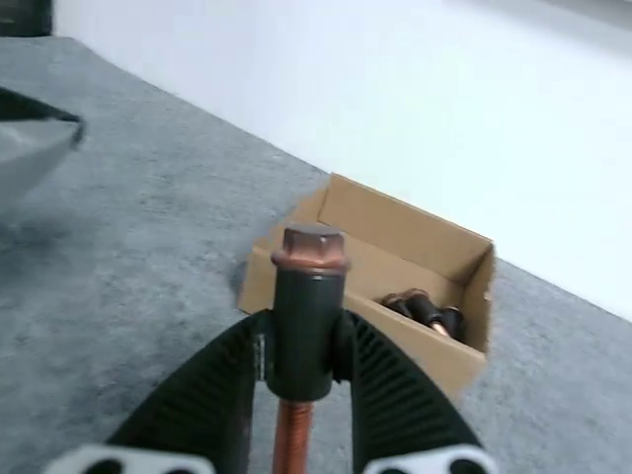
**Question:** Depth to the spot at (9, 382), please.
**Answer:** 8.4 in

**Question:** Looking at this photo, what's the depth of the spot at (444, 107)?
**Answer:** 16.8 in

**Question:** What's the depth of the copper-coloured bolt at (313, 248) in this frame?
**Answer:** 4.4 in

